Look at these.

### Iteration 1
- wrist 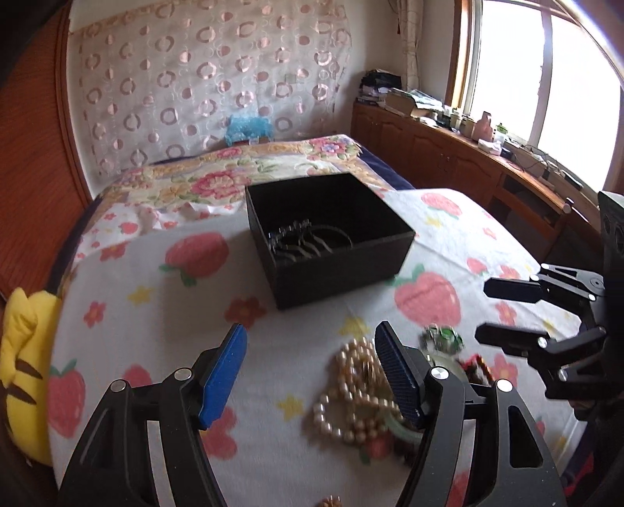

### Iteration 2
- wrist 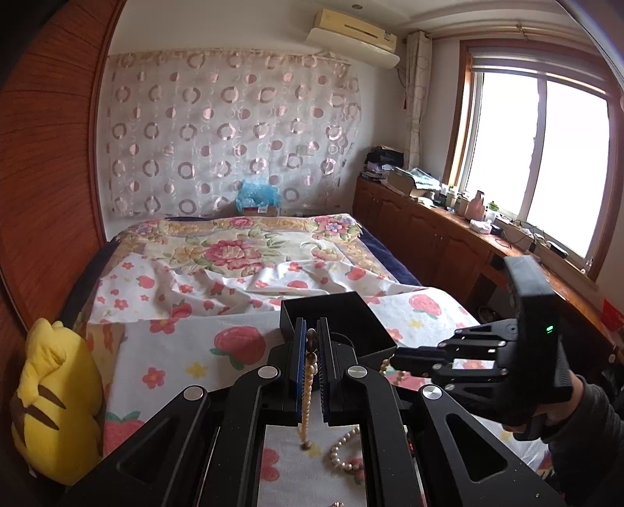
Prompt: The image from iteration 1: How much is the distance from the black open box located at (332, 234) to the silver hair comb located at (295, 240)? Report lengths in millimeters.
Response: 41 mm


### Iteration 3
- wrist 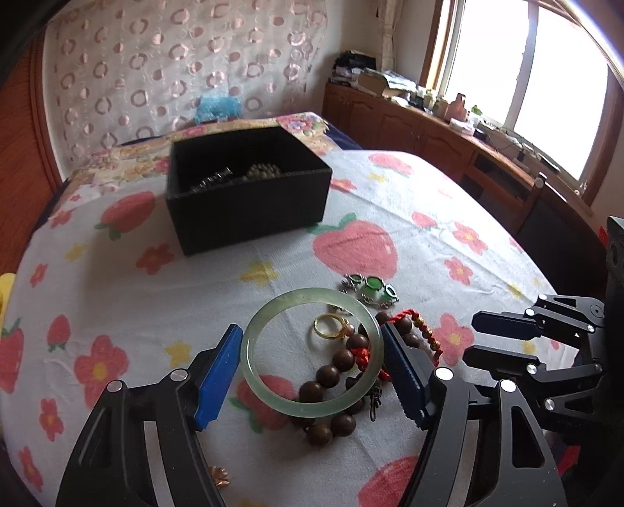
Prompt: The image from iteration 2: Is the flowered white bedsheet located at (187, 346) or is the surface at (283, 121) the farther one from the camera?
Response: The surface at (283, 121)

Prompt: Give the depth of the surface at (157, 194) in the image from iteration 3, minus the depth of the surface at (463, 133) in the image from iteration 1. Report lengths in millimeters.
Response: -1051 mm


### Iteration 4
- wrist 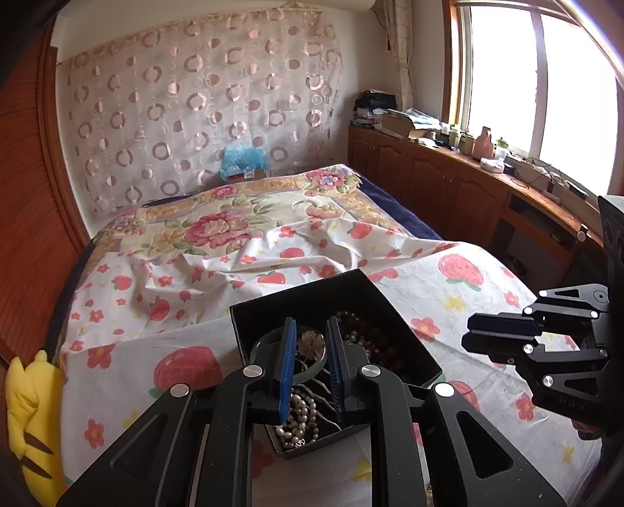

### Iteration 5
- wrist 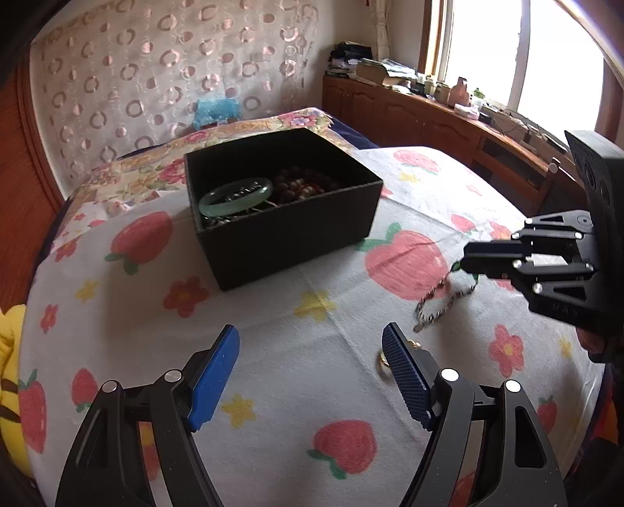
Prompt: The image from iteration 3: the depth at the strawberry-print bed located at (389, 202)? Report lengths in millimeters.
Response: 264 mm

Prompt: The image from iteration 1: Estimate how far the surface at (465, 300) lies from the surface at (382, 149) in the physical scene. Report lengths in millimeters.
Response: 1872 mm


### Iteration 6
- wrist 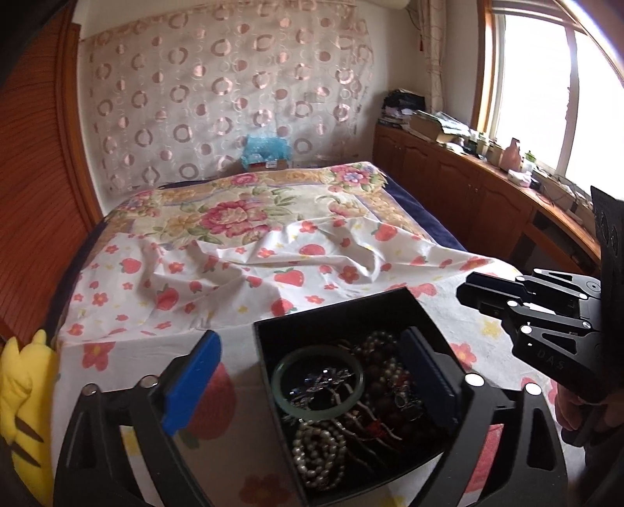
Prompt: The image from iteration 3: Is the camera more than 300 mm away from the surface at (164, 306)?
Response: No

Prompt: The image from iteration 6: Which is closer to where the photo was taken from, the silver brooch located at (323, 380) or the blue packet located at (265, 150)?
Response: The silver brooch

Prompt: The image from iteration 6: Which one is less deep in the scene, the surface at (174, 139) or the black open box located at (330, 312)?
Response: The black open box located at (330, 312)

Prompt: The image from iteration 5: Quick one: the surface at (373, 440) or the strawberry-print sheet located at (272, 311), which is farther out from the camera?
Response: The strawberry-print sheet located at (272, 311)

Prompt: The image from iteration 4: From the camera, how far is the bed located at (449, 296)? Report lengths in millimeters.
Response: 273 mm

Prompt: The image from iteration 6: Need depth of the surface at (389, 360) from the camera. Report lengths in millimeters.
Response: 180 mm

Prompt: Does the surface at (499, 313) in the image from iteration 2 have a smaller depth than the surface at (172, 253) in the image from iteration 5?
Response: No

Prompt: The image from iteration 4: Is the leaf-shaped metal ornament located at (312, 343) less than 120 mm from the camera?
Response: No

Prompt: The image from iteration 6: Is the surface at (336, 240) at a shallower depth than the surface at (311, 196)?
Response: Yes

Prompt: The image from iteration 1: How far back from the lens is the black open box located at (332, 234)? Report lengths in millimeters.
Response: 256 mm

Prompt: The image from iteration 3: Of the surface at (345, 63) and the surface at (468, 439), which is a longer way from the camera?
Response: The surface at (345, 63)

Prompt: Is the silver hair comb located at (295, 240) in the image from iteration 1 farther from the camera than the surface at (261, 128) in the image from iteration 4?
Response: No

